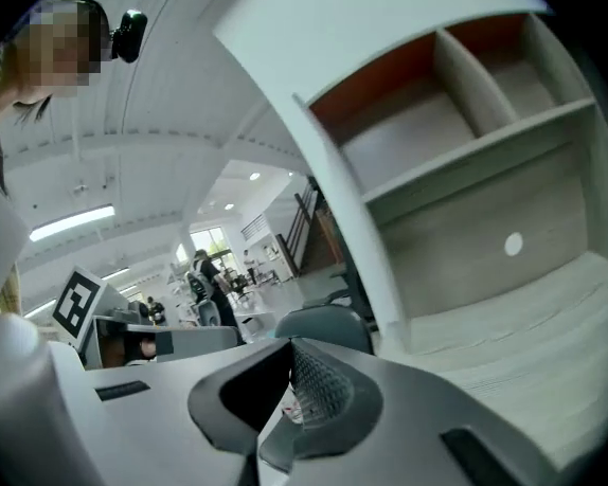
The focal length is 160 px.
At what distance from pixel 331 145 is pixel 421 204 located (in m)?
0.23

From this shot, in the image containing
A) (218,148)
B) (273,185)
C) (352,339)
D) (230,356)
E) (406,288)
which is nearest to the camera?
(230,356)

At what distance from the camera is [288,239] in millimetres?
4557

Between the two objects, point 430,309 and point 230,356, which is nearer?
point 230,356

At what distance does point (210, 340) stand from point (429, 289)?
0.47 m

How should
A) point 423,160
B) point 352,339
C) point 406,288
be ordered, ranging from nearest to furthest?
1. point 423,160
2. point 406,288
3. point 352,339

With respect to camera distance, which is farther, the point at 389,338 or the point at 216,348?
the point at 389,338

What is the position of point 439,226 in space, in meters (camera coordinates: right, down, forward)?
(0.310, -0.045, 0.311)

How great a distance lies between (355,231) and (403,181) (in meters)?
0.19

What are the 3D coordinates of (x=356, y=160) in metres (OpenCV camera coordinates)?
(0.131, -0.206, 0.372)

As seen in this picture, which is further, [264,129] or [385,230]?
[264,129]

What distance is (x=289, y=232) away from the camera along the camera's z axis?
464.1 cm

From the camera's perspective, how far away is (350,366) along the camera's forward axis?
0.06 m

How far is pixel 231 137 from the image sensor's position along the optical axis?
6.493 feet

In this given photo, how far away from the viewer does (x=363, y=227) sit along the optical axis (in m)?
0.39

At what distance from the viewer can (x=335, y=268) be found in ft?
11.70

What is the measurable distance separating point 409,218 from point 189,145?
2.44 m

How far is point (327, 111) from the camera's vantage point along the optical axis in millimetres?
298

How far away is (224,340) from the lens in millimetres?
116

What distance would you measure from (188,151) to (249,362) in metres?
2.58

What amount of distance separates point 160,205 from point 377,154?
3.45m

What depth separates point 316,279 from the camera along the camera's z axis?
11.694ft

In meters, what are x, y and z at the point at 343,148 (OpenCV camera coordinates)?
(0.103, -0.241, 0.379)
